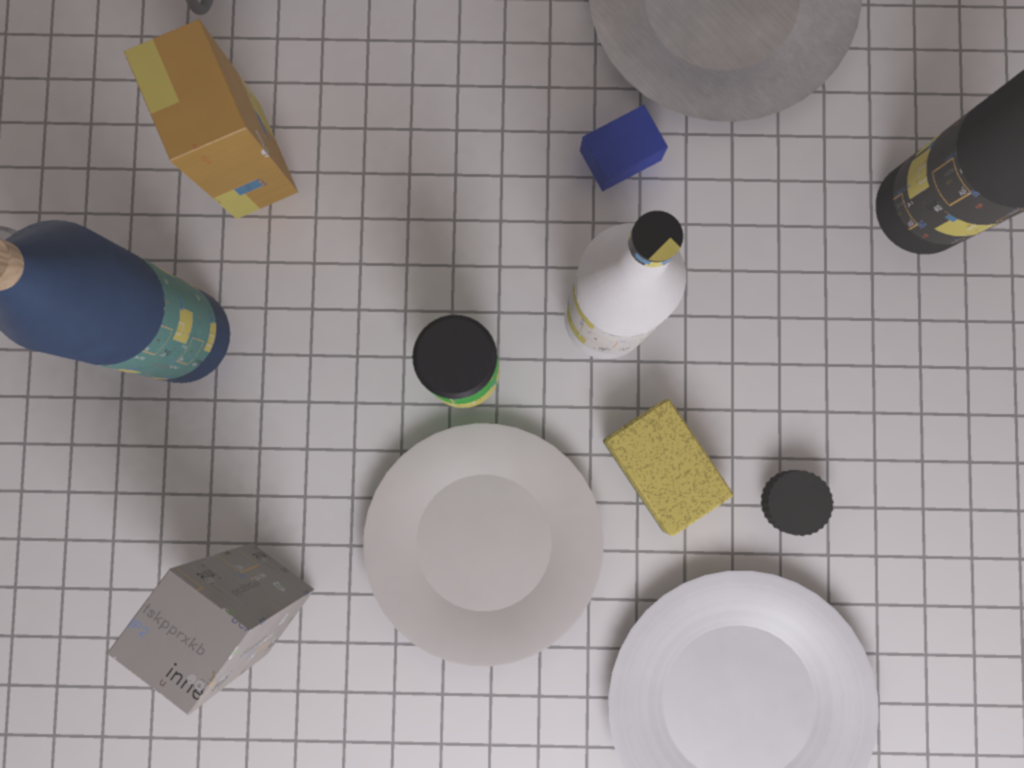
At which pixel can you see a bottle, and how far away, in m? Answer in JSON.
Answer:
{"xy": [626, 285], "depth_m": 0.596}

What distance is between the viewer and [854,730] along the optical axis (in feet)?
2.57

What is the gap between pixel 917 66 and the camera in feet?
2.78

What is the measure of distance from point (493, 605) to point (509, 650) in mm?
41

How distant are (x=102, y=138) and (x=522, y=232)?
39.8cm

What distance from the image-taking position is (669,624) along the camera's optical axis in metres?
0.79

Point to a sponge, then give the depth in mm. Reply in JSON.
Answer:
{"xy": [668, 467], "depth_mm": 776}

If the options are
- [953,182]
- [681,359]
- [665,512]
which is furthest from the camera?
[681,359]

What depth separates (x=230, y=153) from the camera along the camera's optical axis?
705mm

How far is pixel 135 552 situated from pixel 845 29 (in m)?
0.80

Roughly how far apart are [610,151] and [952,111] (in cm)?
32.7

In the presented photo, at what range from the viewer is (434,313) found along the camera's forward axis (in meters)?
0.83

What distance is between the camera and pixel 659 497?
77.4 cm

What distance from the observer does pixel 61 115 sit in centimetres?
84.6

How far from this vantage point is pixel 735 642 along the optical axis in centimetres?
79.9

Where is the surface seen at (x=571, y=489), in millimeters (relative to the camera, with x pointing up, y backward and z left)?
(-93, -802, -52)

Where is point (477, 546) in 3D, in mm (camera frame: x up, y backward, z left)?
(-144, -807, 31)

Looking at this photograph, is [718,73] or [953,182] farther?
[718,73]
